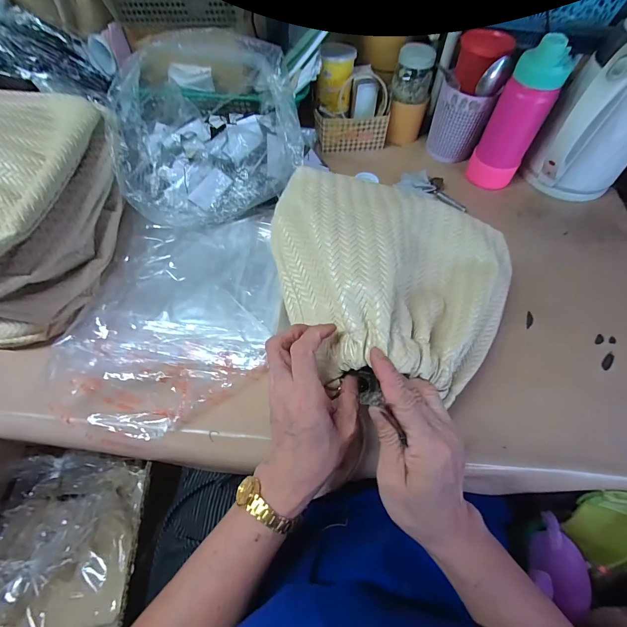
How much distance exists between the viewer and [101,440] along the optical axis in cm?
35.2

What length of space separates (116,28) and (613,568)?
3.494ft

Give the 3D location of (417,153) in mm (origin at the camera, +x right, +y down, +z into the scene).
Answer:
(201, -309, 654)

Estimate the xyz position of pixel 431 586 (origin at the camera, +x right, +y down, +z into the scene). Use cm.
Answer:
(10.3, 23.9, 29.7)

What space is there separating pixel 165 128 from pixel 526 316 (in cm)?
59.1

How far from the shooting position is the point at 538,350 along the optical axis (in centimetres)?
43.1

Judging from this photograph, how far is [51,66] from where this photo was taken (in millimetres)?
534

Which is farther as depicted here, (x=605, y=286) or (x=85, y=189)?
(x=605, y=286)

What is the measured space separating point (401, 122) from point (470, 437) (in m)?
0.551

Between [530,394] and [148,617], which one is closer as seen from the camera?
[148,617]

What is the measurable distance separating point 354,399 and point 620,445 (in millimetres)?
340

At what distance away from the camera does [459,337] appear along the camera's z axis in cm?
31.2

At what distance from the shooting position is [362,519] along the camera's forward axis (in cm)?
38.2

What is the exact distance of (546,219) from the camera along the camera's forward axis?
0.558 meters

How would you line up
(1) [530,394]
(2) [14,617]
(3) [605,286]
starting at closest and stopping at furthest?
(1) [530,394] → (3) [605,286] → (2) [14,617]

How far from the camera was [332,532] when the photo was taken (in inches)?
14.42

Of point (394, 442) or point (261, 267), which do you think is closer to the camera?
point (394, 442)

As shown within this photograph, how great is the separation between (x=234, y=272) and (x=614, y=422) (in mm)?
509

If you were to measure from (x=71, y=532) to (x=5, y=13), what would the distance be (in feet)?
2.823

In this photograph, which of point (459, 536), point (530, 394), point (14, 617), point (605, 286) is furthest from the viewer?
point (14, 617)

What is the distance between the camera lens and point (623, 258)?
0.518 m

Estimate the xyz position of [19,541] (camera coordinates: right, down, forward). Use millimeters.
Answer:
(-568, 441, 655)

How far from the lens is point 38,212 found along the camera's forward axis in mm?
329
